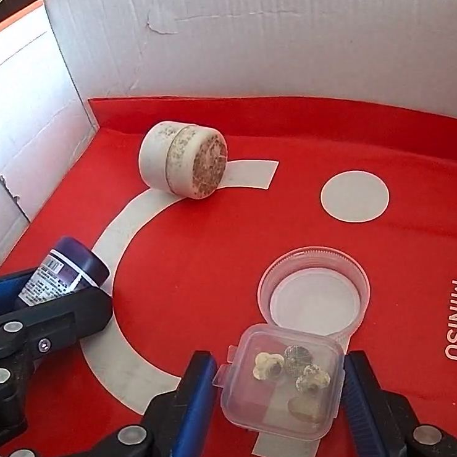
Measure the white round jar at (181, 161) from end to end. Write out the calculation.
True span ≈ 3.3 cm
Edges: (176, 195), (188, 124)
Apparent span = sqrt((188 - 176)^2 + (195 - 124)^2) = 72 px
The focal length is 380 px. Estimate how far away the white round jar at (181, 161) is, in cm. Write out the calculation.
Distance = focal length * true span / apparent span = 380 * 3.3 / 72 = 17.4 cm
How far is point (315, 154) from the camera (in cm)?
19.2
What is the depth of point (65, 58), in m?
0.189
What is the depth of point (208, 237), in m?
0.172
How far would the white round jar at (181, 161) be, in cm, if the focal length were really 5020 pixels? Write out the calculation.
Distance = focal length * true span / apparent span = 5020 * 3.3 / 72 = 230.1 cm
